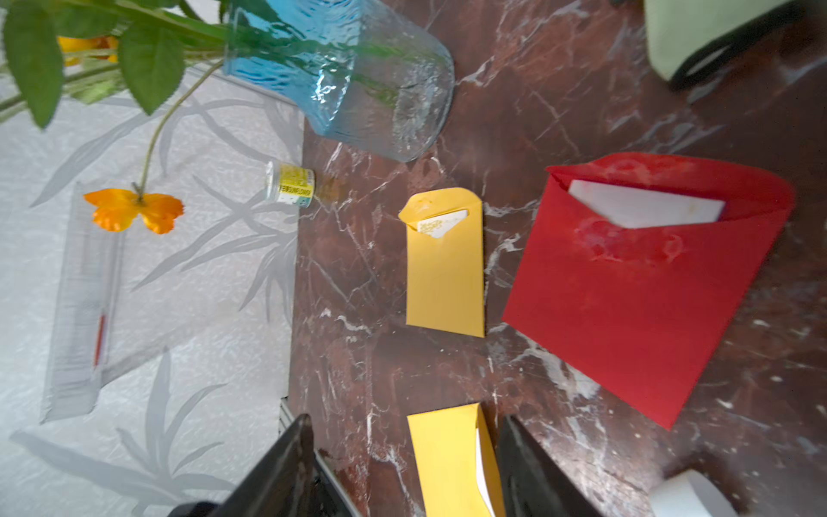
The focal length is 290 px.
If the smaller yellow envelope located at (x=446, y=268) tows the red envelope located at (x=626, y=287) behind it, which way is the pair heading in the image, right or left?
Answer:
Left.
If you number the objects in this photo along a horizontal line so that the red envelope located at (x=626, y=287) gets a smaller number than the smaller yellow envelope located at (x=446, y=268), do you start counting from the right or left?
Answer:
Right.
